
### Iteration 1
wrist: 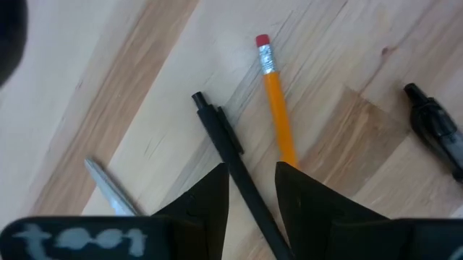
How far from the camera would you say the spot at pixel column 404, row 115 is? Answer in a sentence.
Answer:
The spot at pixel column 404, row 115 appears at a camera distance of 115 mm.
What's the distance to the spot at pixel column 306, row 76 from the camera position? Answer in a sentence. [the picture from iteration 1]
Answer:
The camera is separated from the spot at pixel column 306, row 76 by 119 mm.

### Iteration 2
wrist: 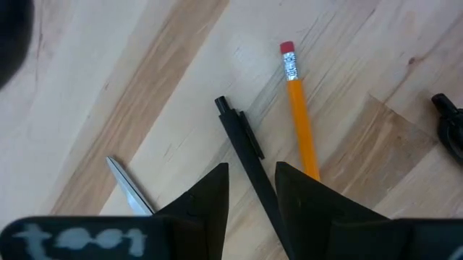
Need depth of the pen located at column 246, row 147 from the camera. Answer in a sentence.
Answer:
The estimated depth of the pen located at column 246, row 147 from the camera is 130 mm.
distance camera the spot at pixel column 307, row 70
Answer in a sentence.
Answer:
Measured from the camera, the spot at pixel column 307, row 70 is 121 mm away.
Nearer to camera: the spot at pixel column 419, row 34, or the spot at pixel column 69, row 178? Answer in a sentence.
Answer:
Comparing the spot at pixel column 419, row 34 and the spot at pixel column 69, row 178, the smaller distance from the camera belongs to the spot at pixel column 419, row 34.
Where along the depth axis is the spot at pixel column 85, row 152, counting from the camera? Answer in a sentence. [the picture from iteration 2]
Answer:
The estimated depth of the spot at pixel column 85, row 152 from the camera is 158 mm.
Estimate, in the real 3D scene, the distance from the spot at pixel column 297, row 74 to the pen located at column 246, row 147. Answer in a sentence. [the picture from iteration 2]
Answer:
Measured in 3D, the distance from the spot at pixel column 297, row 74 to the pen located at column 246, row 147 is 47 mm.
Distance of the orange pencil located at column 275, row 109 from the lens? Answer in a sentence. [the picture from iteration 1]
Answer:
Relative to the camera, the orange pencil located at column 275, row 109 sits at a depth of 121 mm.
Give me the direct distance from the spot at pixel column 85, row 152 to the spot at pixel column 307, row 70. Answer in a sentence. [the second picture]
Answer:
The distance from the spot at pixel column 85, row 152 to the spot at pixel column 307, row 70 is 151 mm.
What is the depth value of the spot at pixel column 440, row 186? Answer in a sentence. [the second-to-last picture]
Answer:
From the lens, the spot at pixel column 440, row 186 is about 117 mm away.
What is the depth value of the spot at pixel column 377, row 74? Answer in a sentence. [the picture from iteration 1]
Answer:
The z-distance from the camera to the spot at pixel column 377, row 74 is 114 mm.
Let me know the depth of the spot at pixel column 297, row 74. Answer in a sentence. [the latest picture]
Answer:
The spot at pixel column 297, row 74 sits 118 mm from the camera.
